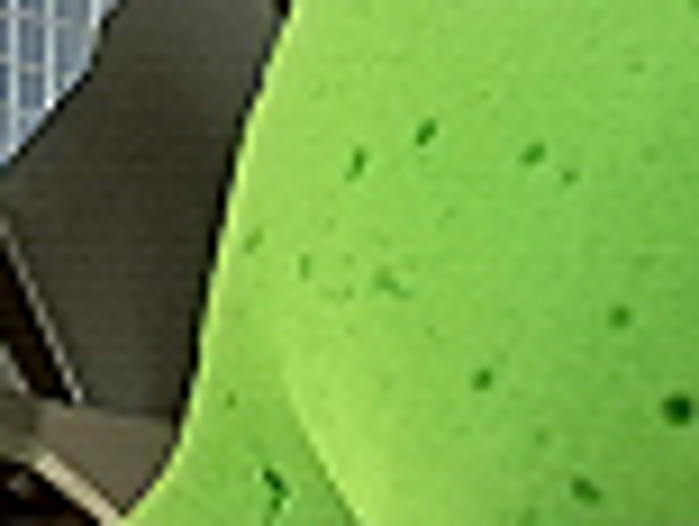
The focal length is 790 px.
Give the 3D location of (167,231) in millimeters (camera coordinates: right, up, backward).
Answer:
(-113, 20, -492)

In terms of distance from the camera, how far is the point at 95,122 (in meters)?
0.518

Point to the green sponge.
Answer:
[621,194]

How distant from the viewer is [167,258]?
49.6 cm

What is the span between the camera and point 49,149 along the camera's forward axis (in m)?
0.549

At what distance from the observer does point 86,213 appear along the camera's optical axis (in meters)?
0.534

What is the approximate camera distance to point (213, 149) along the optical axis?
0.450 m

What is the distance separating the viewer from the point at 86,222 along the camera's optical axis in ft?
1.757

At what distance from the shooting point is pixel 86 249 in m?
0.540

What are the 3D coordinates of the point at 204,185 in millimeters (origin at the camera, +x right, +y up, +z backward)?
(-86, 46, -465)

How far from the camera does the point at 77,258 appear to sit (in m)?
0.548
